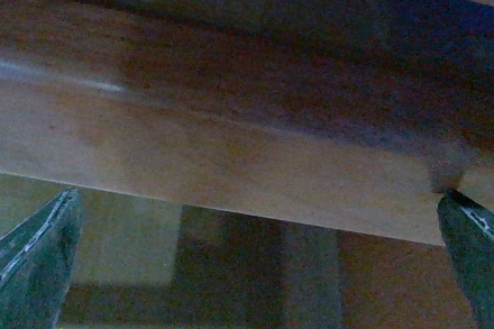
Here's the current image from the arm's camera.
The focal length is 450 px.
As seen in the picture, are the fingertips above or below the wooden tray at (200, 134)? below
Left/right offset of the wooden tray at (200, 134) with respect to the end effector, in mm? 12 to the left
